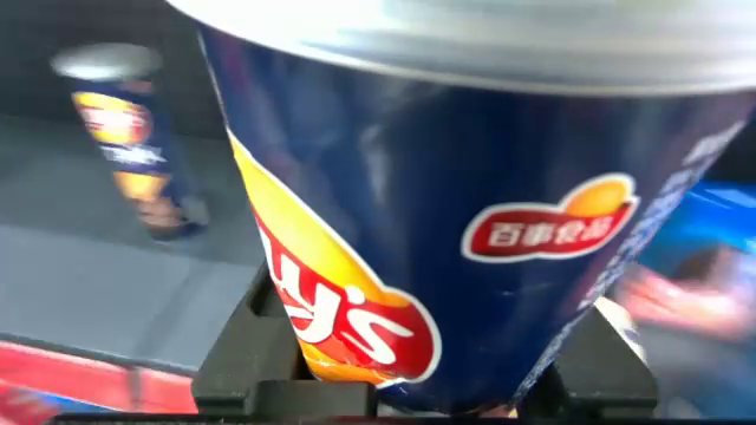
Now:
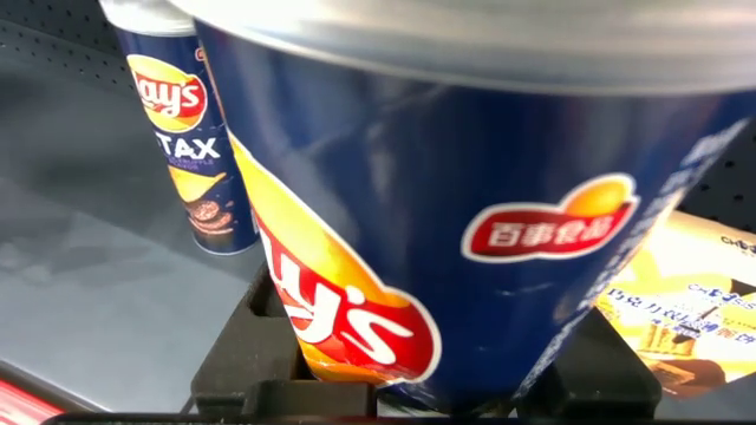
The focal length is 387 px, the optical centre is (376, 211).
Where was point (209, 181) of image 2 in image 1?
[159, 181]
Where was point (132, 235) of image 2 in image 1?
[100, 242]
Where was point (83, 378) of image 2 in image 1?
[69, 334]
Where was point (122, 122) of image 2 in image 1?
[85, 170]
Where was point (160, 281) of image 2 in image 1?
[124, 268]
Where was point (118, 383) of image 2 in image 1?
[97, 332]
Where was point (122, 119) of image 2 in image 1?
[85, 168]
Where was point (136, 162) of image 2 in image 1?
[99, 195]
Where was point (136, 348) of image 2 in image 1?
[109, 311]
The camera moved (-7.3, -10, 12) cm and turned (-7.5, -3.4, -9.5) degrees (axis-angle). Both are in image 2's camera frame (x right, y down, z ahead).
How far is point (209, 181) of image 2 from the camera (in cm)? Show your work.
Same point in image 1: (159, 181)
Lens distortion: small
Without the rotation = (159, 181) rotated by (7.5, 3.4, 9.5) degrees = (195, 97)
Shift in y = 97 - 181 = -84 px
Pixels from centre = 97 - 211 = -114 px
Depth = (focal length × move down - pixels from centre × move ahead) / shift = (387 × (-10) - (-114) × 12) / (-84) = (-3870 - (-1368)) / (-84) = -2502 / (-84) = 29.8 cm
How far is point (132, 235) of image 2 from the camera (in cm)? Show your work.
Same point in image 1: (100, 242)
Lens distortion: small
Without the rotation = (100, 242) rotated by (7.5, 3.4, 9.5) degrees = (135, 149)
Shift in y = 149 - 235 = -86 px
Pixels from centre = 149 - 211 = -62 px
Depth = (focal length × move down - pixels from centre × move ahead) / shift = (387 × (-10) - (-62) × 12) / (-86) = (-3870 - (-744)) / (-86) = -3126 / (-86) = 36.3 cm
